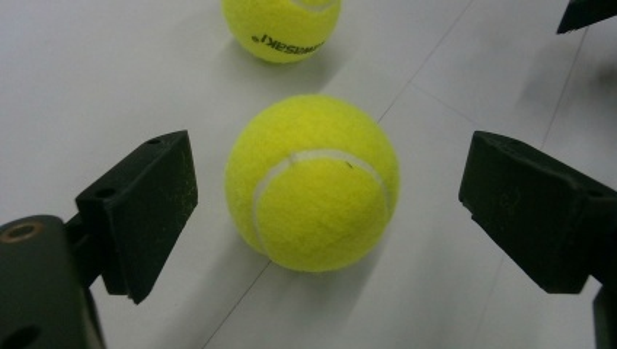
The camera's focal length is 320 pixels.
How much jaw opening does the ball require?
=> around 2.3in
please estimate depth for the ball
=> around 3.7in
